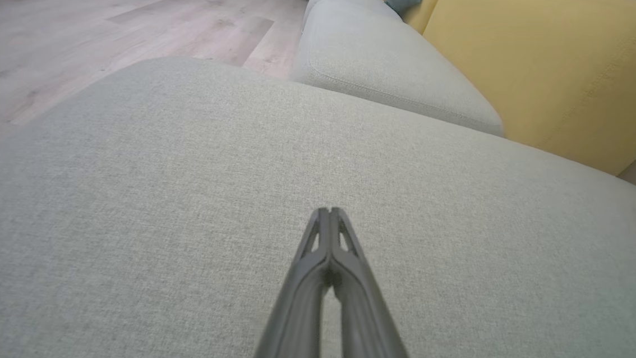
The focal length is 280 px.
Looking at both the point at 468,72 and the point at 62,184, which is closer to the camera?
the point at 62,184

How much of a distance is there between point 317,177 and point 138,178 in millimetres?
147

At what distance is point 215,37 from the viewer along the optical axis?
1.581 metres

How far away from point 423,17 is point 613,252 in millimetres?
1607

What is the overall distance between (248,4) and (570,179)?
268.3 cm

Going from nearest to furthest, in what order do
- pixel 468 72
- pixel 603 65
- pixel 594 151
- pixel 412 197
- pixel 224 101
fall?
pixel 412 197, pixel 224 101, pixel 603 65, pixel 594 151, pixel 468 72

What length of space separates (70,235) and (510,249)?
1.145ft

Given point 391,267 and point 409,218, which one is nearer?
point 391,267

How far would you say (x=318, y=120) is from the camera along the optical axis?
342 millimetres

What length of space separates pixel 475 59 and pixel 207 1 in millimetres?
2064

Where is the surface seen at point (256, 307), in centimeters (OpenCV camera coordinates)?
(-3.8, 8.0, 16.6)

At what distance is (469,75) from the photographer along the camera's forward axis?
96.0 cm

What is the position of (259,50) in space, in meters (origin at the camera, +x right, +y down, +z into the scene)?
(-0.329, -0.730, 1.597)

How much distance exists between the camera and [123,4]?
5.283ft

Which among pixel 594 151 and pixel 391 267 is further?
pixel 594 151

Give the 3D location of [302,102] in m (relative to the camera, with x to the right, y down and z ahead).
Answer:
(-0.021, -0.104, 0.379)

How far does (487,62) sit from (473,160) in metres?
0.725

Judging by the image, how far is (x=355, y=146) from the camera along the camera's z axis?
12.34 inches

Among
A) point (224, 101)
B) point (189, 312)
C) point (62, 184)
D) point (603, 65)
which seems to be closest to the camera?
point (189, 312)

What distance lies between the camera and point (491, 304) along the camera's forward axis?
0.201m

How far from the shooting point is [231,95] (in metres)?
0.348

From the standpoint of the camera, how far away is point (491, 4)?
0.949 m

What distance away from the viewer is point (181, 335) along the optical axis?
0.148 metres
